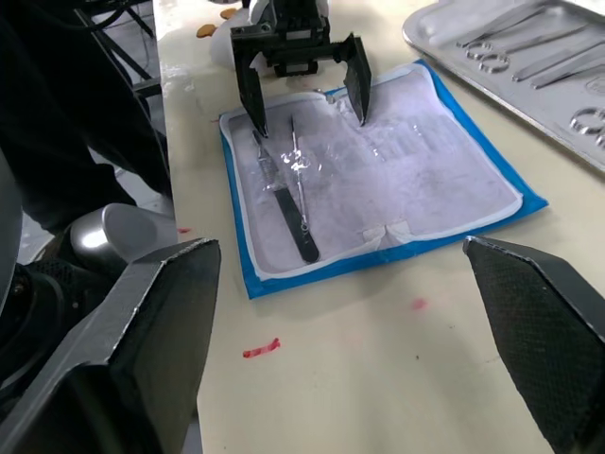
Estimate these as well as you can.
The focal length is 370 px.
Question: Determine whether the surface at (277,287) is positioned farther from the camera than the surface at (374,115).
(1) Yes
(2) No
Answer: (2)

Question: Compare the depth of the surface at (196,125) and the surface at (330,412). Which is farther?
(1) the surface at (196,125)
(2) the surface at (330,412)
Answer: (1)

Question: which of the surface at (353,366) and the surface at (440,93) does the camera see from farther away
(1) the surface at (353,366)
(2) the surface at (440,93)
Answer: (2)

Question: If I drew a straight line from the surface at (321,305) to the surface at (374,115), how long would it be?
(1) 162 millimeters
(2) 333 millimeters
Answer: (1)

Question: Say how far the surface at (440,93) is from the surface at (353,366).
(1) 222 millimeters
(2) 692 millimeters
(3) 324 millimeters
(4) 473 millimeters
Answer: (1)

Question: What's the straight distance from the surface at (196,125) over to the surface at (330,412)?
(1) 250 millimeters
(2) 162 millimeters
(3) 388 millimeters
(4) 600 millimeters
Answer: (1)

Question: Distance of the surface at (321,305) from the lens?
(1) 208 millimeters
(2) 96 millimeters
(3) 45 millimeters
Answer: (1)

